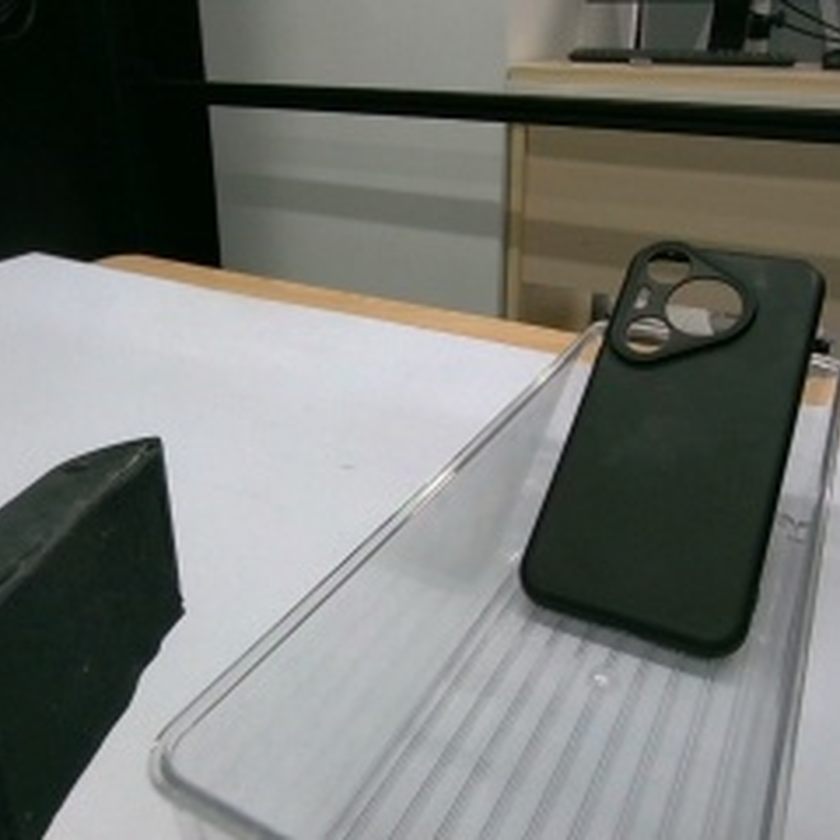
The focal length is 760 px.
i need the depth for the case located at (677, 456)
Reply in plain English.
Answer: The estimated depth of the case located at (677, 456) from the camera is 27.1 cm.
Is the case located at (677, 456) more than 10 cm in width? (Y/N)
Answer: N.
